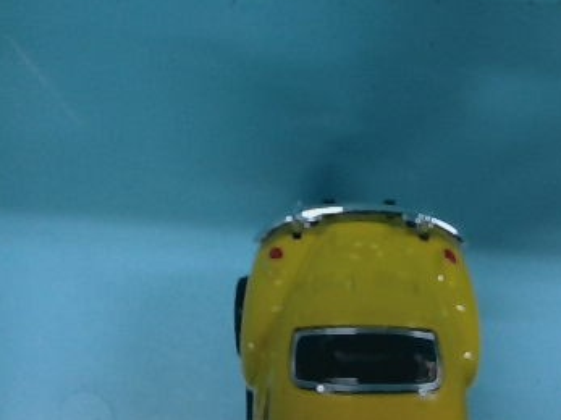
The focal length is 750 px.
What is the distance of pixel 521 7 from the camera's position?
0.559 ft

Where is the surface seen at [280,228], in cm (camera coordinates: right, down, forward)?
(0.0, 0.4, 15.4)

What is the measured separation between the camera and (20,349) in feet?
0.646

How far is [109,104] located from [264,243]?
0.189ft

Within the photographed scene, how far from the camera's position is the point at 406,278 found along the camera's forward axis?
0.471 ft

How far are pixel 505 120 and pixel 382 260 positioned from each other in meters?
0.055

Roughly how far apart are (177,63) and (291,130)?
31mm

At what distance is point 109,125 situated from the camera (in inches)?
7.23

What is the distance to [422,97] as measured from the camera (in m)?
0.177

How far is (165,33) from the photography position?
0.178 metres

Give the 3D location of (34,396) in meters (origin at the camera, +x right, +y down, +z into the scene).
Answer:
(-0.064, 0.049, 0.199)

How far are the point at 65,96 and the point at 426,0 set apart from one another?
88 millimetres

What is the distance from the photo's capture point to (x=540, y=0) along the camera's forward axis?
0.558 ft

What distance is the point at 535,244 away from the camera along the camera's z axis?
0.599ft

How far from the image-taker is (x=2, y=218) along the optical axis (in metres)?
0.191

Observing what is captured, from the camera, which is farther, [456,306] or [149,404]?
[149,404]

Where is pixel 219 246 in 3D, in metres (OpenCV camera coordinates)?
(-0.015, 0.009, 0.188)

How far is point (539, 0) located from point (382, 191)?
57mm

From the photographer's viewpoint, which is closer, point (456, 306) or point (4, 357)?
point (456, 306)

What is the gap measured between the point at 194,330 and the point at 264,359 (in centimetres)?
5.1
